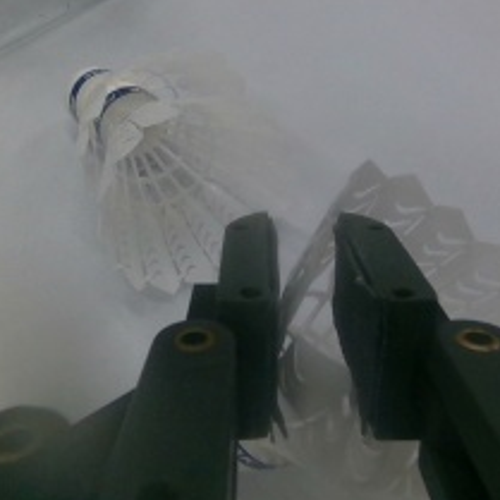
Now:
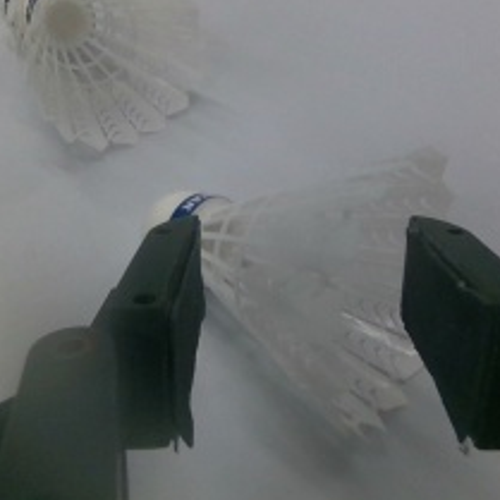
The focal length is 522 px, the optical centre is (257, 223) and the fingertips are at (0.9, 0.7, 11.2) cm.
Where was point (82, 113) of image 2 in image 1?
[153, 243]
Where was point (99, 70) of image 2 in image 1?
[171, 184]
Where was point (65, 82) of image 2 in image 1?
[135, 201]
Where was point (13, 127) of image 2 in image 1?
[75, 247]
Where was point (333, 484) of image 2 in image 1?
out of view
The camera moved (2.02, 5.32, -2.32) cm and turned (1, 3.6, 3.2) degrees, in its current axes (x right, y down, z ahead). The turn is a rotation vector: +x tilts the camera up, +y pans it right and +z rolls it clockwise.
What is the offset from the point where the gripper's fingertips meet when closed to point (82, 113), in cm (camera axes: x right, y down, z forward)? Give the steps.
In image 1: (153, 243)
Lens distortion: small
With the camera's turn undone = (153, 243) rotated by (-1, -3.6, -3.2) degrees = (120, 259)
Disparity in y = 259 − 113 = 146 px
Pixels from centre = 259 − 223 = 36 px
Depth = (focal length × move down − pixels from centre × move ahead) ÷ disparity = (522 × 5.32 − 36 × (-2.32)) ÷ 146 = (2777.04 − (-83.52)) ÷ 146 = 2860.56 ÷ 146 = 19.6 cm
Right of the camera = (x − centre x) × depth ÷ focal length = (82 − 257) × 19.6 ÷ 522 = -6.6 cm
Down from the camera = (y − centre y) × depth ÷ focal length = (113 − 223) × 19.6 ÷ 522 = -4.1 cm
Offset = (right, down, depth) − fingertips = (-6.6, -4.1, 19.6) − (0.9, 0.7, 11.2) = (-7.5, -4.8, 8.4) cm
If I closed now, would that point be between the fingertips? no
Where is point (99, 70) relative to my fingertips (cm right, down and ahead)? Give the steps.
In image 1: (171, 184)
Lens distortion: small
With the camera's turn undone = (171, 184) rotated by (-1, -3.6, -3.2) degrees = (135, 199)
Disparity in y = 199 − 70 = 129 px
Pixels from centre = 199 − 223 = -24 px
Depth = (focal length × move down − pixels from centre × move ahead) ÷ disparity = (522 × 5.32 − (-24) × (-2.32)) ÷ 129 = (2777.04 − 55.68) ÷ 129 = 2721.36 ÷ 129 = 21.1 cm
Right of the camera = (x − centre x) × depth ÷ focal length = (99 − 257) × 21.1 ÷ 522 = -6.4 cm
Down from the camera = (y − centre y) × depth ÷ focal length = (70 − 223) × 21.1 ÷ 522 = -6.2 cm
Offset = (right, down, depth) − fingertips = (-6.4, -6.2, 21.1) − (0.9, 0.7, 11.2) = (-7.3, -6.9, 9.9) cm
If I closed now, would that point be between the fingertips? no
